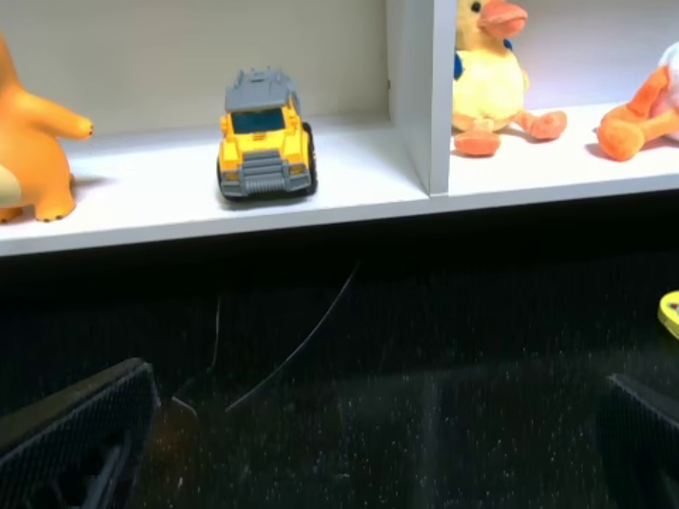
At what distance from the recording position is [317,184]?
0.31 metres

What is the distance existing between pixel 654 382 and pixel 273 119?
0.29m

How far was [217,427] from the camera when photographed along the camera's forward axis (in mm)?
271

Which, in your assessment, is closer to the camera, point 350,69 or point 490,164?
point 490,164

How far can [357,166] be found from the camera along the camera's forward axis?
1.140ft

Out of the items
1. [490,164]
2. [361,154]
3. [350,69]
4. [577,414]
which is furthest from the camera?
[350,69]

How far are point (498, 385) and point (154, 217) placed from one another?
0.24 meters

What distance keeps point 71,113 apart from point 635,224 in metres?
0.47

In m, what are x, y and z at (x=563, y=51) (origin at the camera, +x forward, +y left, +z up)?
(0.418, -0.209, 0.189)

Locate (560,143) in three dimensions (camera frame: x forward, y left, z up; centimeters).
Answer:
(35.0, -17.3, 8.6)

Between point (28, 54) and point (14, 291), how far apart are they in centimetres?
21.5

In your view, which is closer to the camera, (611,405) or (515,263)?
(611,405)

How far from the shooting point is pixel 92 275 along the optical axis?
1.373 ft

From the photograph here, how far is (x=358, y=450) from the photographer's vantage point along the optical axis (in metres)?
0.25

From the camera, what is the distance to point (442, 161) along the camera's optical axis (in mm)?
291

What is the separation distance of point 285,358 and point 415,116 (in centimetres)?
19.2

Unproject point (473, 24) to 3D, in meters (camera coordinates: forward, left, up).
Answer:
(0.344, -0.102, 0.175)

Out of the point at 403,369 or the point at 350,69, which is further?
the point at 350,69

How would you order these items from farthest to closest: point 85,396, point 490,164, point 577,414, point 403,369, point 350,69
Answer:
point 350,69
point 490,164
point 403,369
point 577,414
point 85,396

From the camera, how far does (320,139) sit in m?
0.40

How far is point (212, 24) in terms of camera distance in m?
0.41

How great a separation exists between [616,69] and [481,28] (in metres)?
0.17

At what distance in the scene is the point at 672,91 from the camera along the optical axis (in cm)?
30.7
